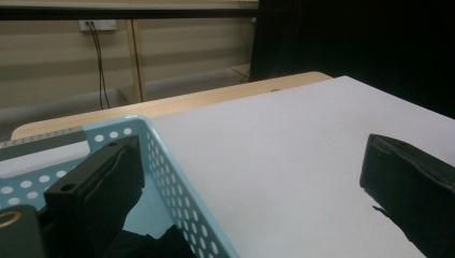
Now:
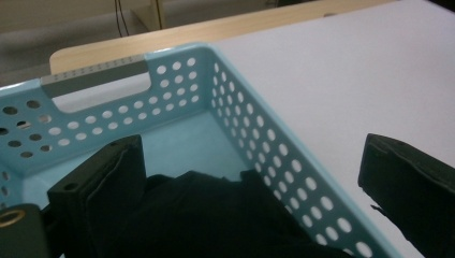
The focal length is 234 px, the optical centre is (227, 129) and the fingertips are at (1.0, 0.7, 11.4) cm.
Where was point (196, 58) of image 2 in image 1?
[132, 128]
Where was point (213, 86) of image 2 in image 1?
[148, 152]
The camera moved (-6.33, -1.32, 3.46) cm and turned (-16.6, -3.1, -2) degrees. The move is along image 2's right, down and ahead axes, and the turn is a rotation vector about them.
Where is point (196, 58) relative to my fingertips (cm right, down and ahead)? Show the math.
Same point in image 1: (132, 128)
Lens distortion: small
Without the rotation = (132, 128) rotated by (16.6, 3.1, 2) degrees = (144, 56)
Shift in x = 144 - 196 = -52 px
Pixels from centre = 144 - 227 = -83 px
Depth = (focal length * move right - pixels from centre * move ahead) / shift = (234 * (-6.33) - (-83) * 3.46) / (-52) = (-1481.22 - (-287.18)) / (-52) = -1194.04 / (-52) = 23.0 cm
Right of the camera = (x - centre x) * depth / focal length = (196 - 227) * 23.0 / 234 = -3.0 cm
Down from the camera = (y - centre y) * depth / focal length = (58 - 129) * 23.0 / 234 = -7.0 cm
From the fingertips = (right, down, depth) - fingertips = (-3.0, -7.0, 23.0) - (1.0, 0.7, 11.4) = (-4.0, -7.7, 11.6) cm
If I closed now, would that point be between the fingertips? no
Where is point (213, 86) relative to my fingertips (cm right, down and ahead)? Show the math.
Same point in image 1: (148, 152)
Lens distortion: small
Without the rotation = (148, 152) rotated by (16.6, 3.1, 2) degrees = (161, 81)
Shift in x = 161 - 213 = -52 px
Pixels from centre = 161 - 227 = -66 px
Depth = (focal length * move right - pixels from centre * move ahead) / shift = (234 * (-6.33) - (-66) * 3.46) / (-52) = (-1481.22 - (-228.36)) / (-52) = -1252.86 / (-52) = 24.1 cm
Right of the camera = (x - centre x) * depth / focal length = (213 - 227) * 24.1 / 234 = -1.4 cm
Down from the camera = (y - centre y) * depth / focal length = (86 - 129) * 24.1 / 234 = -4.4 cm
From the fingertips = (right, down, depth) - fingertips = (-1.4, -4.4, 24.1) - (1.0, 0.7, 11.4) = (-2.4, -5.1, 12.7) cm
If I closed now, would that point be between the fingertips? no
